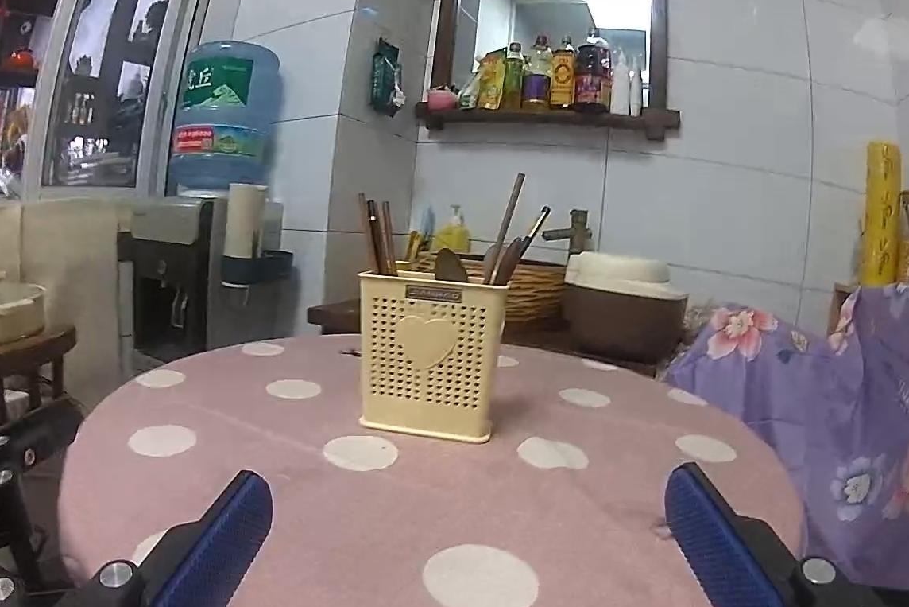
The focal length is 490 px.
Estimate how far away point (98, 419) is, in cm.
39.1
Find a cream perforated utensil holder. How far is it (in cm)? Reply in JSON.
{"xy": [430, 336], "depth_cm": 45.3}
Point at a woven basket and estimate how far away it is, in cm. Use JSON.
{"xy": [536, 286], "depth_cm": 99.5}
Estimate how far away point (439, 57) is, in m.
1.360
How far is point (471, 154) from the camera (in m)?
1.398
